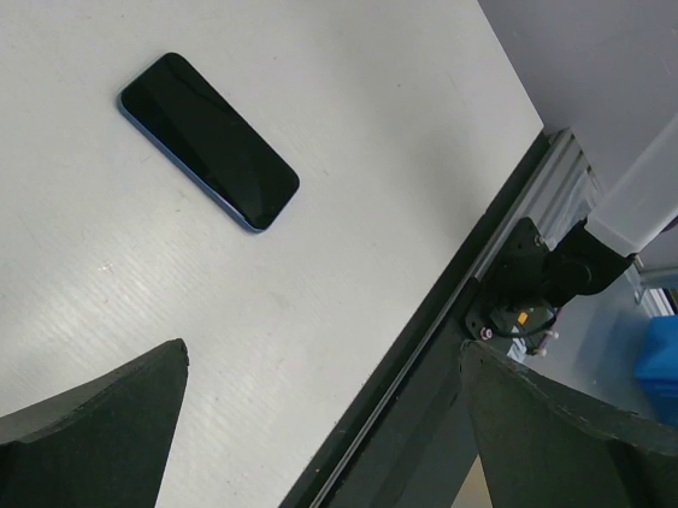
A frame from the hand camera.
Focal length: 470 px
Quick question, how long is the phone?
About 5.7 inches.
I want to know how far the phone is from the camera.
About 14.1 inches.
